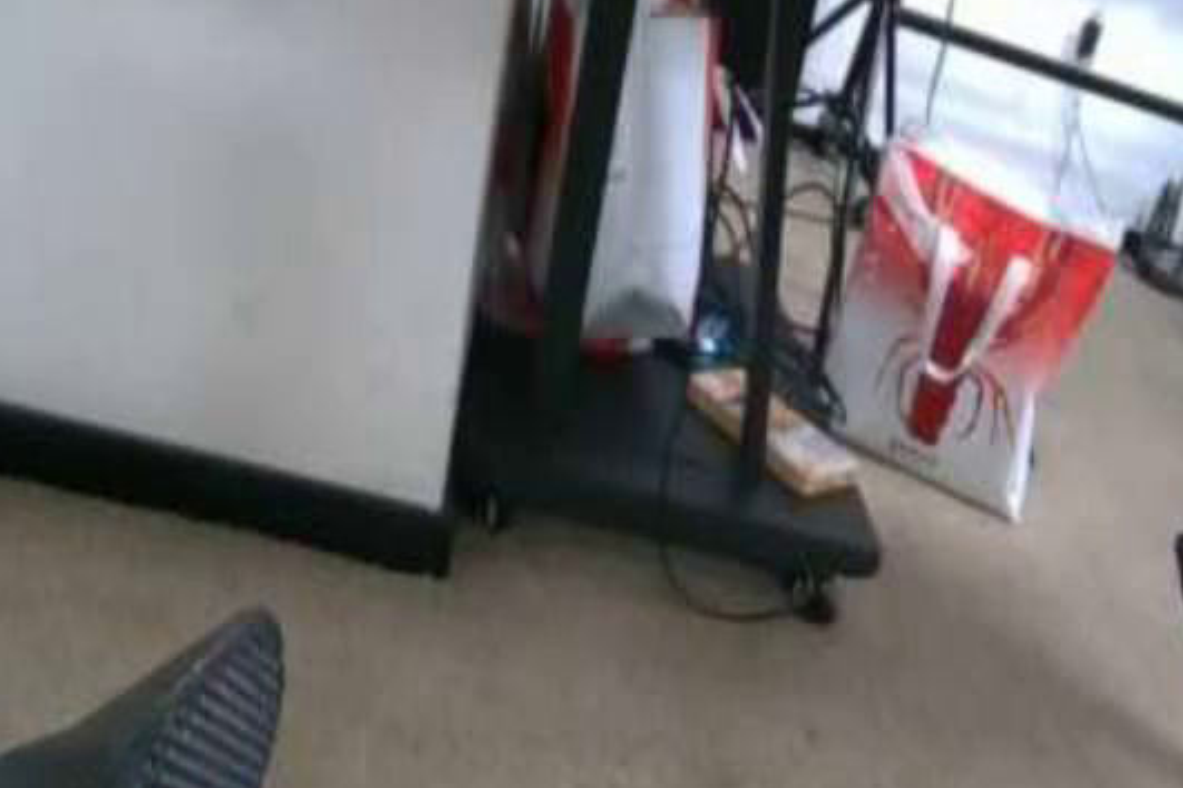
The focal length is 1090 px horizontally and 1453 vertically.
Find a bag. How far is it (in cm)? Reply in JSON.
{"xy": [970, 294], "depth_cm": 127.3}
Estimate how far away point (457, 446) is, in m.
0.92
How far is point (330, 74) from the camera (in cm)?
77.8
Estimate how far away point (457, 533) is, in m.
0.98
